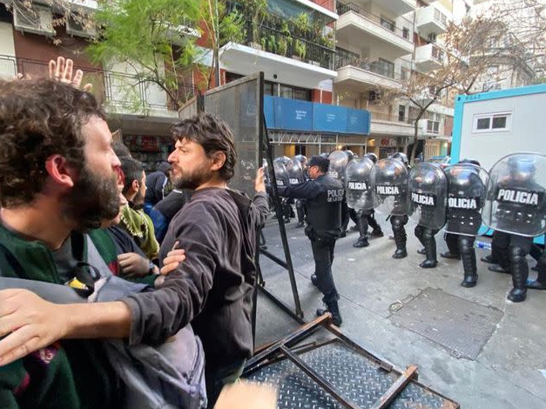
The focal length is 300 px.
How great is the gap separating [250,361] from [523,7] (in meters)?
11.9

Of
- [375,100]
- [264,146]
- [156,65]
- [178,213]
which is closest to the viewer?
[178,213]

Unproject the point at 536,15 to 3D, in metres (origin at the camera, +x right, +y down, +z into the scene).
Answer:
(7.37, -5.29, 8.83)

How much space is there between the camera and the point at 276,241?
690cm

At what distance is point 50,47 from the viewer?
9716mm

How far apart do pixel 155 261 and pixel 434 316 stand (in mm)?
3392

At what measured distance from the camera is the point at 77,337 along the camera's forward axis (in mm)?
709

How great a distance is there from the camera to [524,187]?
13.5 feet

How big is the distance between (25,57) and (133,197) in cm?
1078

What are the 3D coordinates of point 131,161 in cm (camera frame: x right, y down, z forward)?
(-111, -34, 232)

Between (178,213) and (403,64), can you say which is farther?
(403,64)

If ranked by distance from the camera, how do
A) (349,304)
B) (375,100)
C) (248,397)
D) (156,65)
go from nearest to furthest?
(248,397) < (349,304) < (156,65) < (375,100)

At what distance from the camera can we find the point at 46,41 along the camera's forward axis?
31.6 ft

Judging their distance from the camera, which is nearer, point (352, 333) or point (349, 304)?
point (352, 333)

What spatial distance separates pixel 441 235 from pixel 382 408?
6175 millimetres

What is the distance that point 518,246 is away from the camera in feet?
13.8

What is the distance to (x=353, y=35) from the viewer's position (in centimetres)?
1945

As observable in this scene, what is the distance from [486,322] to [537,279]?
1.58 meters

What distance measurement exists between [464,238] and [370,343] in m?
2.52

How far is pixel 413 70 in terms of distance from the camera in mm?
24009

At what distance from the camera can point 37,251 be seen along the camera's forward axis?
76cm

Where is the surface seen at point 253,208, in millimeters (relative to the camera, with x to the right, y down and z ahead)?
(-116, 25, 1776)
